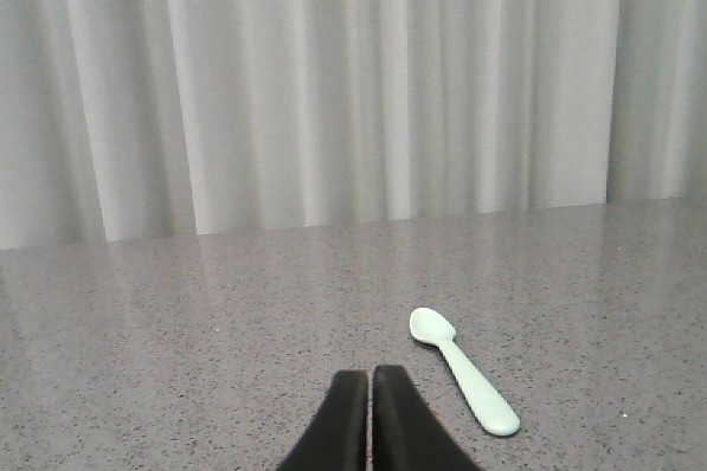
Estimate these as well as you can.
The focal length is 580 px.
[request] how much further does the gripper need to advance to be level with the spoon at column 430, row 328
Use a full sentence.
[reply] The remaining forward travel before the fingers are even with the spoon at column 430, row 328 is 0.284 metres.
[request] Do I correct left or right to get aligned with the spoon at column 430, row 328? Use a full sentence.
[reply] The lateral correction needed for the spoon at column 430, row 328 is to the right.
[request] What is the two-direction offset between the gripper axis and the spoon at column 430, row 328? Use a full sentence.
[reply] To center the spoon at column 430, row 328 on the tool axis, the gripper moves 0.052 metres to the right and 0.137 metres down.
